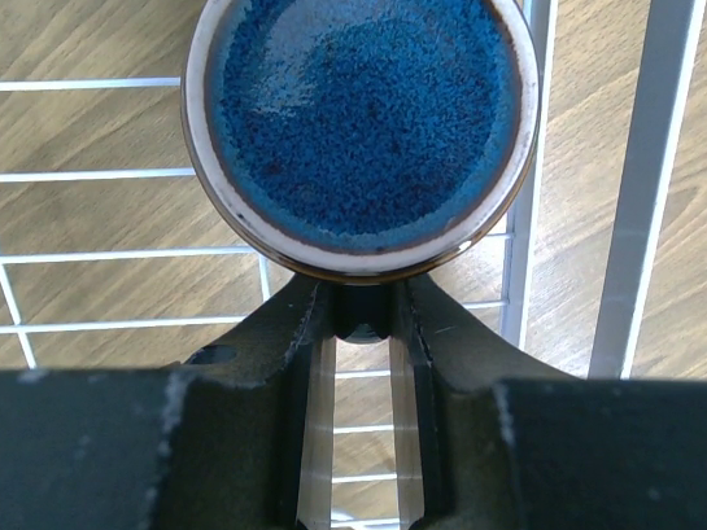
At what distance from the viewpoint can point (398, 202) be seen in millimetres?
92

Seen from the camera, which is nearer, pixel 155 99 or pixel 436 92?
pixel 436 92

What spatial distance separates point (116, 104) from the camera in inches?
7.05

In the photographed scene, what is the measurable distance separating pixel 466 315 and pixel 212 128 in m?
0.06

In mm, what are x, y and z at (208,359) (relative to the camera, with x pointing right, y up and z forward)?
(-20, -13, 72)

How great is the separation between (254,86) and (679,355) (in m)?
0.24

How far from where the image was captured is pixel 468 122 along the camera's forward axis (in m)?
0.09

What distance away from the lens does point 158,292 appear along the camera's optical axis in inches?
8.22

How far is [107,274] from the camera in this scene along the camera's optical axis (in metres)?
0.21

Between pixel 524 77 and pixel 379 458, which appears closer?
pixel 524 77

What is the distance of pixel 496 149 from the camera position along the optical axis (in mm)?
90

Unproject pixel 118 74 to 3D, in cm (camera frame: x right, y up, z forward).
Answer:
(-8.0, 6.5, 17.4)

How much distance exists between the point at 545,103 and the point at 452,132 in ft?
0.35

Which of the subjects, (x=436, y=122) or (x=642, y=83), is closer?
(x=436, y=122)

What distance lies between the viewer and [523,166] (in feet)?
0.30

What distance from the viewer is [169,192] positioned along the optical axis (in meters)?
0.20

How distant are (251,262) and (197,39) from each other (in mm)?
125
